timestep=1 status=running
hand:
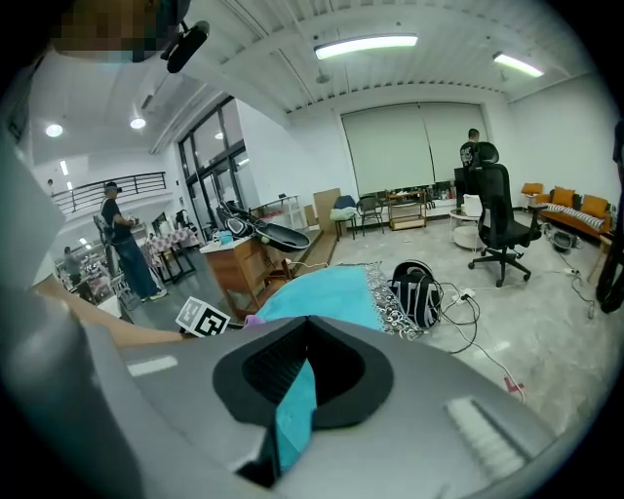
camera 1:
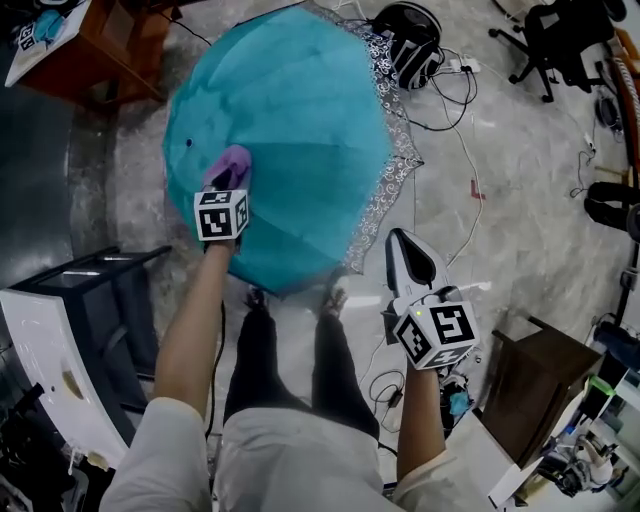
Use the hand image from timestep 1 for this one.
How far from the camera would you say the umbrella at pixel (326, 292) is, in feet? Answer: 1.5
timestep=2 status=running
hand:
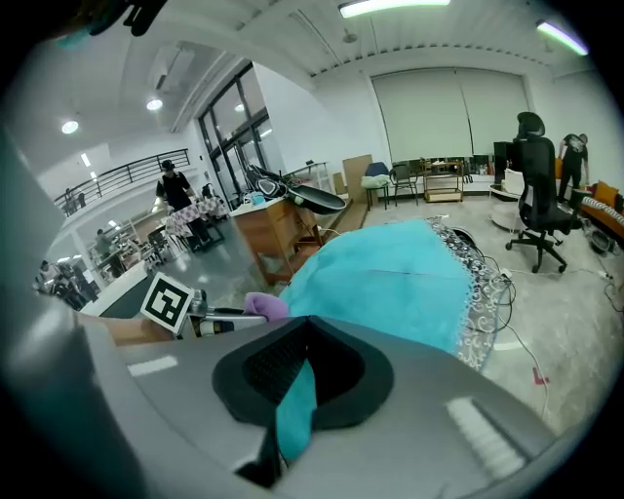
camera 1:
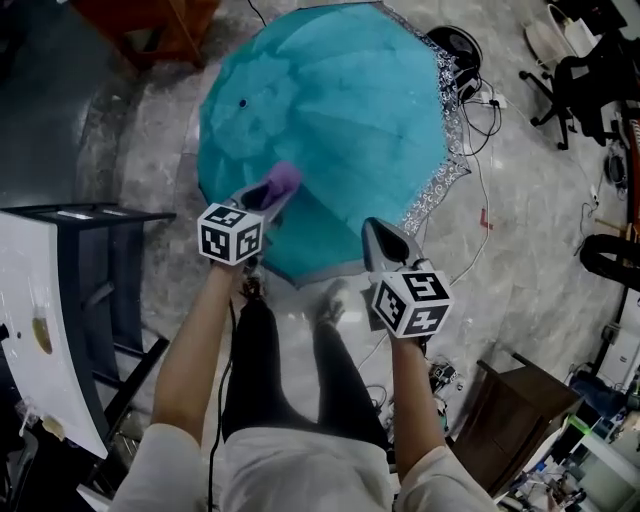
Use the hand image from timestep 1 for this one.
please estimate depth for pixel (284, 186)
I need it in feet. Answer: 11.1
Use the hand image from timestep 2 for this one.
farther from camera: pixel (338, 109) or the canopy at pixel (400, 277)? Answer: pixel (338, 109)
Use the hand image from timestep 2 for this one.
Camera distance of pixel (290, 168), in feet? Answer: 11.3
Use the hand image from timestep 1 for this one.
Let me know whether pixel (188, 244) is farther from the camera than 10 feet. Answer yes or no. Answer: no
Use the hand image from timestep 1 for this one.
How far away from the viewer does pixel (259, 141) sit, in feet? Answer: 10.2
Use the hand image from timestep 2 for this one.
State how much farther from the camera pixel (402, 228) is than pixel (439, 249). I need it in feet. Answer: 0.5
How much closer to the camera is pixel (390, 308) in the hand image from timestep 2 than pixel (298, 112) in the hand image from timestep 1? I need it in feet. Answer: 7.8
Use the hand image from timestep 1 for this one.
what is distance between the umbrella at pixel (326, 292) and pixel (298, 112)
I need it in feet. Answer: 12.3
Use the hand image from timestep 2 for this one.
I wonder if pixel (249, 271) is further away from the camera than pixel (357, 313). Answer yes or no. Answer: yes
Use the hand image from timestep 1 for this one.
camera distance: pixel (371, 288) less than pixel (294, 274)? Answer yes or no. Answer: yes
